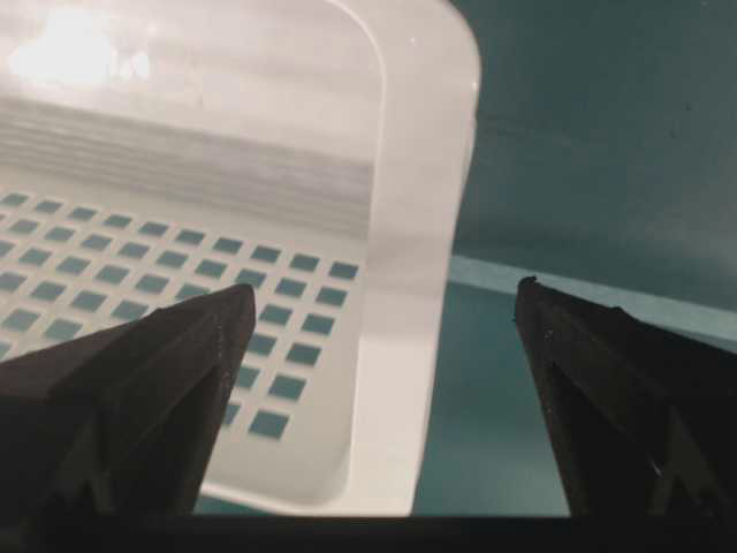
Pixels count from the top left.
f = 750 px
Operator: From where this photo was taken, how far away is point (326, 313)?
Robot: Maybe 257 mm.
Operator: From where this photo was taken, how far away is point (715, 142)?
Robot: Maybe 241 mm.
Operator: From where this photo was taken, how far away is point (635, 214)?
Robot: Maybe 260 mm.
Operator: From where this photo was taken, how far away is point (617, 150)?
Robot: Maybe 250 mm.
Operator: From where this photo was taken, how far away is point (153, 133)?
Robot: Maybe 287 mm.
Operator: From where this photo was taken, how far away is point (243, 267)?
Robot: Maybe 273 mm.
